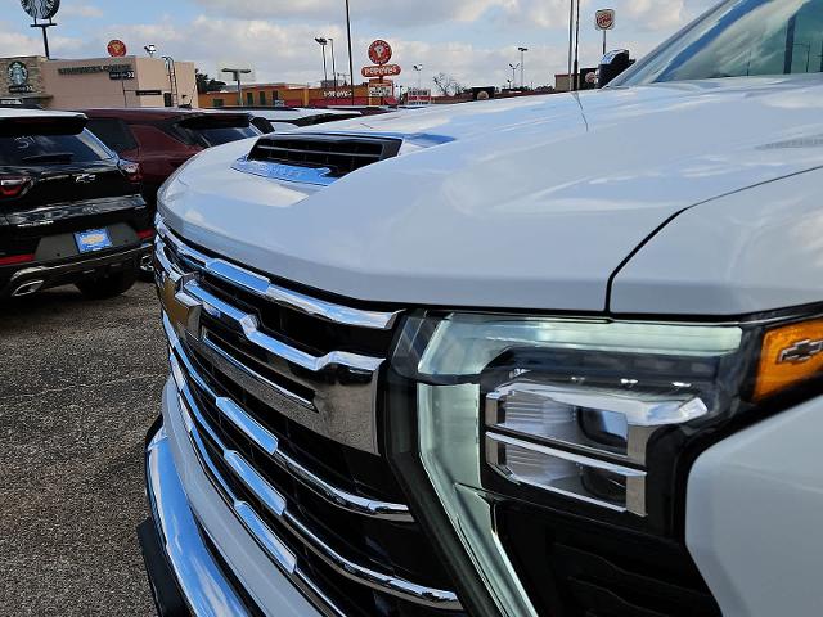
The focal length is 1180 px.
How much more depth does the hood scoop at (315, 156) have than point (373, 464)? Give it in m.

roughly 0.58 m

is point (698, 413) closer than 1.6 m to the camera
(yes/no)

no

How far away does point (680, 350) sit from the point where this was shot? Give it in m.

roughly 3.16 m

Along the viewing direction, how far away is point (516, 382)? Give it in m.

roughly 3.23 m

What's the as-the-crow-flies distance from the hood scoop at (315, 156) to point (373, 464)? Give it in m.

roughly 1.14 m

